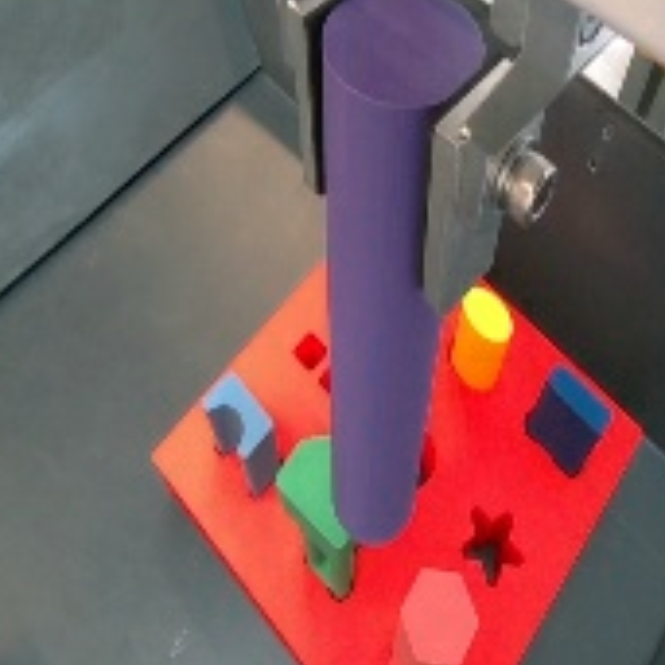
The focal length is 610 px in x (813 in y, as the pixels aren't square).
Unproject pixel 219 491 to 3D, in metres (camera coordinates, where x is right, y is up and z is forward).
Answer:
(-0.070, -0.075, 0.386)

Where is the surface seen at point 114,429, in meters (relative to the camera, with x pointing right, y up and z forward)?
(-0.161, -0.054, 0.459)

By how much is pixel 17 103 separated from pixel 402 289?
466 millimetres

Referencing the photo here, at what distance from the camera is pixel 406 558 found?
0.366 meters

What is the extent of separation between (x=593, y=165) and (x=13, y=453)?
440mm

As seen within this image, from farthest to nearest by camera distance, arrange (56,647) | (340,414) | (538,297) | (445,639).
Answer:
(538,297) > (56,647) > (445,639) > (340,414)

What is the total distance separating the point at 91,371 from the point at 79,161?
0.143m

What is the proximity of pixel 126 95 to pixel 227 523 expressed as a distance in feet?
1.040

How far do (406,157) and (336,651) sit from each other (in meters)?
0.277

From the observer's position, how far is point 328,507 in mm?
276

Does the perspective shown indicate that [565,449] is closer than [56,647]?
Yes

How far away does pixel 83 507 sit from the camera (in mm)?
437

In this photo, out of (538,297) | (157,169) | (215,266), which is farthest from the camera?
(157,169)

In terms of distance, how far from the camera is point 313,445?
287 mm

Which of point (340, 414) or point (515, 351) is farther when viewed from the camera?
point (515, 351)

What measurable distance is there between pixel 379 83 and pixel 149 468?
1.225 feet

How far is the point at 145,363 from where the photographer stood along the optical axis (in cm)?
48.0

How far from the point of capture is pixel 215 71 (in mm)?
578

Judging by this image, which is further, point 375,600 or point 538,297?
point 538,297

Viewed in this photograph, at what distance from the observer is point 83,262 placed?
1.700 ft

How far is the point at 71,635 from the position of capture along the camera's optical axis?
1.325ft

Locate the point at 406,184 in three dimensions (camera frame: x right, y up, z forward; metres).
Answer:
(0.016, 0.023, 0.128)

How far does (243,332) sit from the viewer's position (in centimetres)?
48.9
